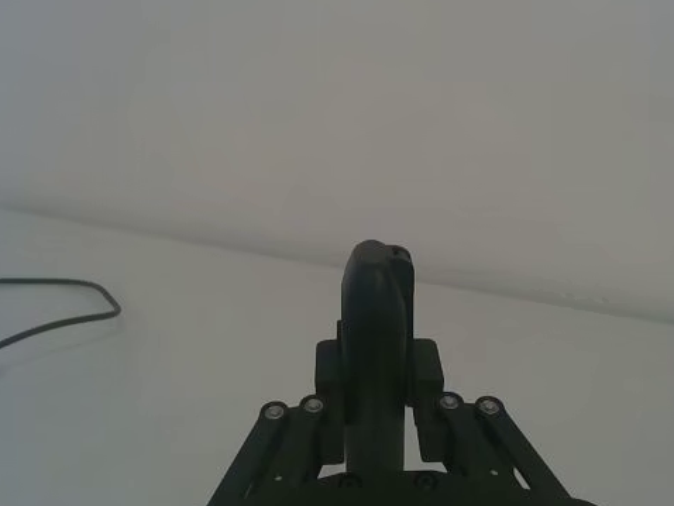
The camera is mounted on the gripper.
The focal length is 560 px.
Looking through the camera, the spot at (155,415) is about 351 millimeters away.
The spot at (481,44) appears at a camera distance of 426 millimeters.
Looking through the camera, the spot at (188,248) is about 569 millimeters away.
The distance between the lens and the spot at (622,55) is 399 millimeters.
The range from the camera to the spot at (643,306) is 479 millimeters.
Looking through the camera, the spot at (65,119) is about 584 millimeters away.
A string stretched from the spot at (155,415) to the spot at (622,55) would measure 412 millimeters.
